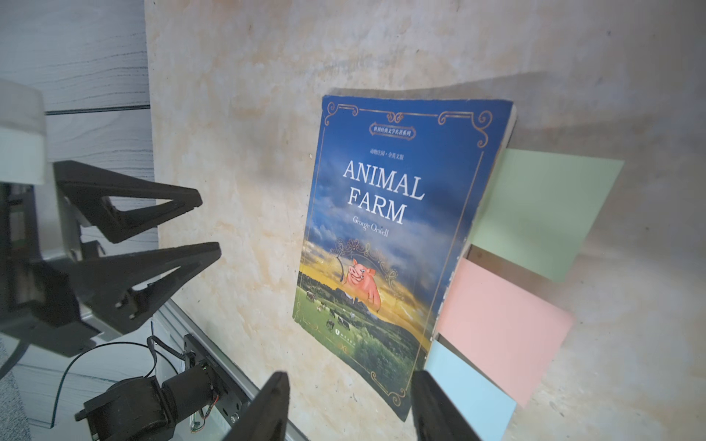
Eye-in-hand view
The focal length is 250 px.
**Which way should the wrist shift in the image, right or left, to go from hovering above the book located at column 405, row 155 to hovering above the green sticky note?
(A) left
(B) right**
B

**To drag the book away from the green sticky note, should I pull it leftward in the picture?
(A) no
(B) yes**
B

